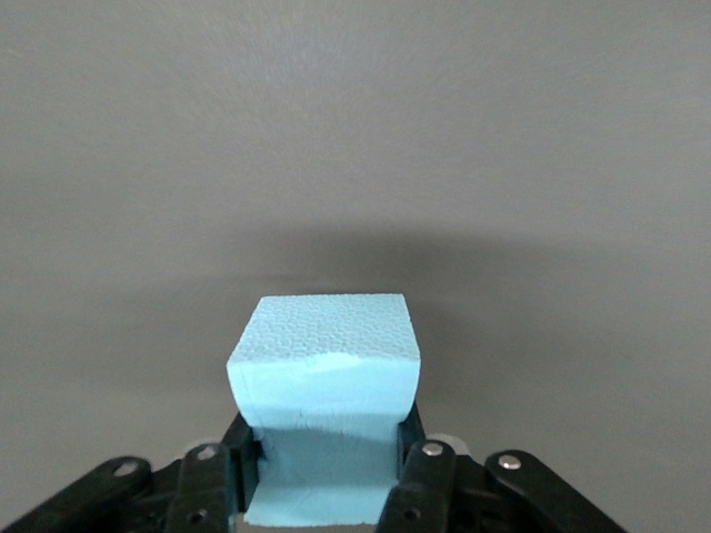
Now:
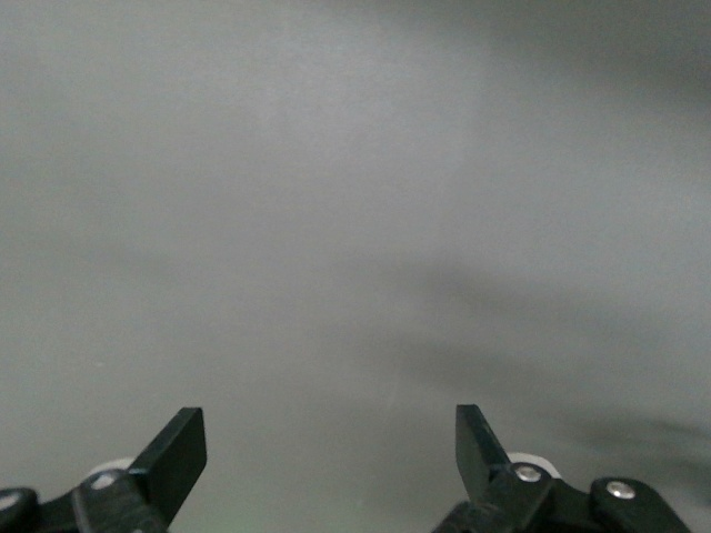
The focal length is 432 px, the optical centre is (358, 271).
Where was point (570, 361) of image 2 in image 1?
out of view
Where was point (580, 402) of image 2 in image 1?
out of view
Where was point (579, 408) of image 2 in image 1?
out of view
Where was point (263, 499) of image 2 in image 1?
out of view
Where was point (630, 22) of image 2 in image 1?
out of view
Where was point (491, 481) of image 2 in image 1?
on the gripper
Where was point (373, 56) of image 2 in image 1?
out of view
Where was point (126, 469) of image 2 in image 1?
on the gripper
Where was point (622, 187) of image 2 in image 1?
out of view
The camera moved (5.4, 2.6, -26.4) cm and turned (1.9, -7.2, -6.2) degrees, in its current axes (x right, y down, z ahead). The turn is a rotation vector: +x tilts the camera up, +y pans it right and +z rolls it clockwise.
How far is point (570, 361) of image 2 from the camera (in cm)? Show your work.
In image 1: out of view, so can't triangulate
Depth ≈ 49.0 cm
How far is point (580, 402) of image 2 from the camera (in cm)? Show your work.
In image 1: out of view, so can't triangulate
Depth ≈ 50.1 cm
